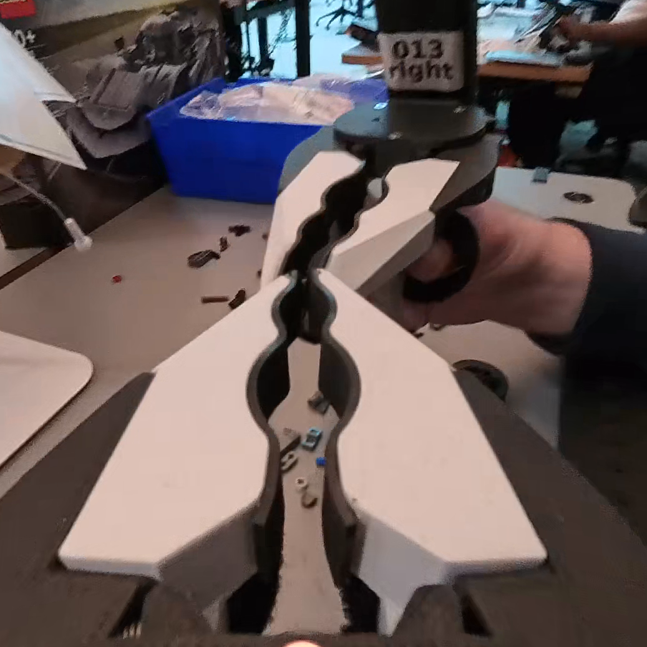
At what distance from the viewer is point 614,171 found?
2109 mm

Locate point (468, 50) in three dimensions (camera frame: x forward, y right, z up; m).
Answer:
(0.234, 0.065, 0.124)

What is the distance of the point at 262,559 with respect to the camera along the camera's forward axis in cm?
7.4

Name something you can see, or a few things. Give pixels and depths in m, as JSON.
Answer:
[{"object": "lego box", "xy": [109, 8], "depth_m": 0.524}, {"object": "blue bin", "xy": [226, 150], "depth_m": 0.586}]

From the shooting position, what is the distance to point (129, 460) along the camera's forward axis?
0.08 meters

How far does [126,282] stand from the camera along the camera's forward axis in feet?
1.59

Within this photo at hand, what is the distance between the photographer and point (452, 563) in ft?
0.21

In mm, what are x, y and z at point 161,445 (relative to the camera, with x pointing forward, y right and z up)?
(79, -26, -19)

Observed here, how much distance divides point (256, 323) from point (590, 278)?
26.0 cm

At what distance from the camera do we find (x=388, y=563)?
0.221ft

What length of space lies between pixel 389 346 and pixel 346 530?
0.137 feet

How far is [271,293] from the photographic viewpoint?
119mm

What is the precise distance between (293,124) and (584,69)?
4.258 feet

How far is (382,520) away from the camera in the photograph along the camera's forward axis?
68 mm
